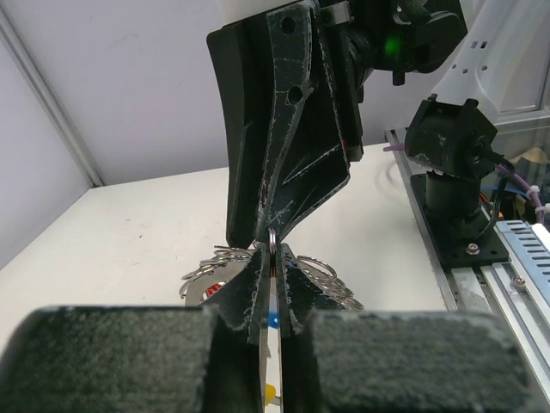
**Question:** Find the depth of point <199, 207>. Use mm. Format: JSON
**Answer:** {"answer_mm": 614}

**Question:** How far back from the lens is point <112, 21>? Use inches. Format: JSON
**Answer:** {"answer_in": 25.4}

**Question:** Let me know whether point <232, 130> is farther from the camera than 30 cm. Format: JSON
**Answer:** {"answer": false}

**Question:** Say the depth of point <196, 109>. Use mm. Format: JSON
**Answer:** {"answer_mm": 722}

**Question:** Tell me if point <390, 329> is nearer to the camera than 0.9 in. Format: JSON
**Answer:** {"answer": false}

